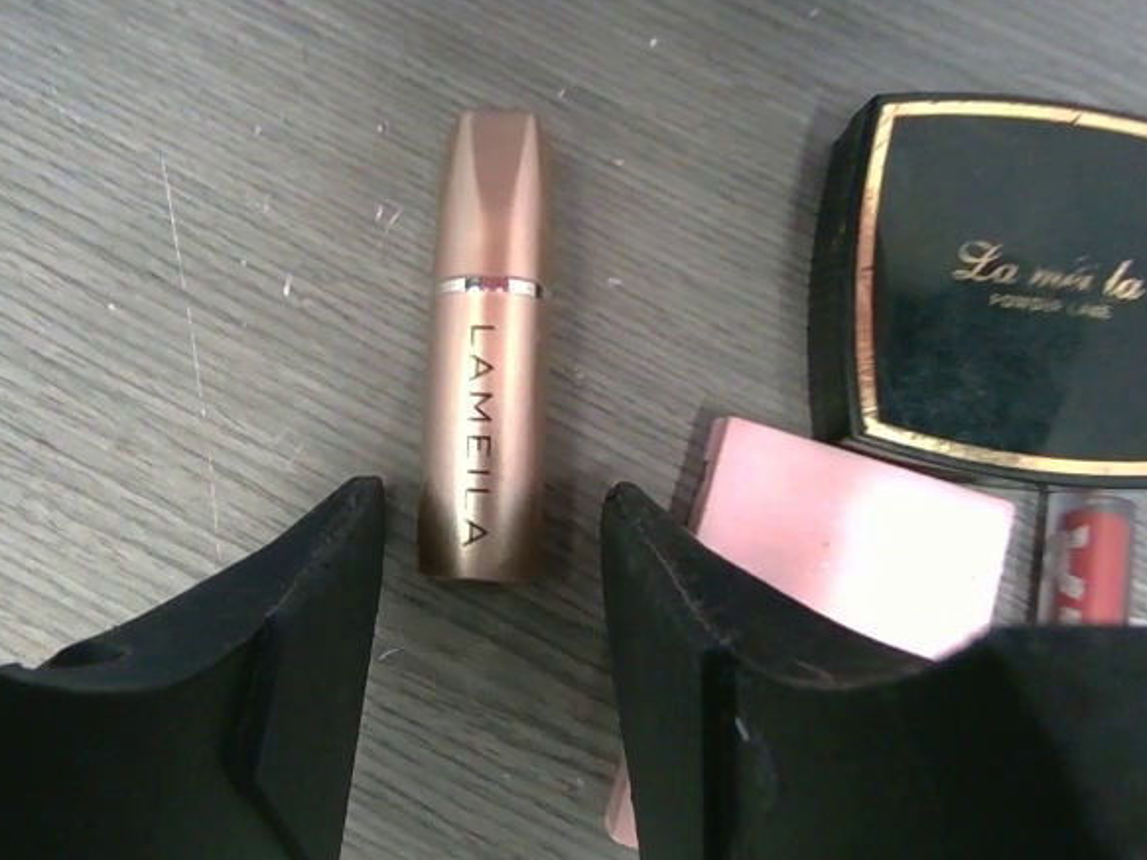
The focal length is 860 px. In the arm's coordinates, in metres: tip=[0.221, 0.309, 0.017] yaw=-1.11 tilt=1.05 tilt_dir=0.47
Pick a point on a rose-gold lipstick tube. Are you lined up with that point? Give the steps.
Rose-gold lipstick tube: at (481, 430)
Going straight down, the gripper lands at: (486, 500)
Offset right in the image ≈ -0.001 m
Offset up in the image ≈ 0.009 m
Image right, in the arm's axes = (cos(yaw), sin(yaw)) = (cos(-1.11), sin(-1.11)) = (0.445, -0.896)
Image up, in the arm's axes = (-sin(yaw), cos(yaw)) = (0.896, 0.445)
Move = offset right × image right + offset up × image up = -0.001 × (0.445, -0.896) + 0.009 × (0.896, 0.445) = (0.008, 0.005) m
Goal = tip + move = (0.221, 0.309) + (0.008, 0.005) = (0.229, 0.314) m
Distance to move = √(0.008² + 0.005²) = 0.009 m
Lined up (within 0.02 m)? 0.009 < 0.02, so yes
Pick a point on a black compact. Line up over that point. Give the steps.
Black compact: at (1021, 263)
Going straight down, the gripper lands at: (486, 500)
Offset right in the image ≈ 0.090 m
Offset up in the image ≈ 0.038 m
Image right, in the arm's axes = (cos(yaw), sin(yaw)) = (cos(-1.11), sin(-1.11)) = (0.445, -0.896)
Image up, in the arm's axes = (-sin(yaw), cos(yaw)) = (0.896, 0.445)
Move = offset right × image right + offset up × image up = 0.090 × (0.445, -0.896) + 0.038 × (0.896, 0.445) = (0.074, -0.064) m
Goal = tip + move = (0.221, 0.309) + (0.074, -0.064) = (0.295, 0.245) m
Distance to move = √(0.074² + (-0.064)²) = 0.098 m
Already lined up (within 0.02 m)? 0.098 ≥ 0.02, so no
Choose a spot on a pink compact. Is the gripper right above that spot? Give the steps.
Pink compact: at (872, 539)
Going straight down, the gripper lands at: (486, 500)
Offset right in the image ≈ 0.066 m
Offset up in the image ≈ -0.007 m
Image right, in the arm's axes = (cos(yaw), sin(yaw)) = (cos(-1.11), sin(-1.11)) = (0.445, -0.896)
Image up, in the arm's axes = (-sin(yaw), cos(yaw)) = (0.896, 0.445)
Move = offset right × image right + offset up × image up = 0.066 × (0.445, -0.896) + (-0.007) × (0.896, 0.445) = (0.023, -0.062) m
Goal = tip + move = (0.221, 0.309) + (0.023, -0.062) = (0.244, 0.247) m
Distance to move = √(0.023² + (-0.062)²) = 0.066 m
Lined up (within 0.02 m)? 0.066 ≥ 0.02, so no
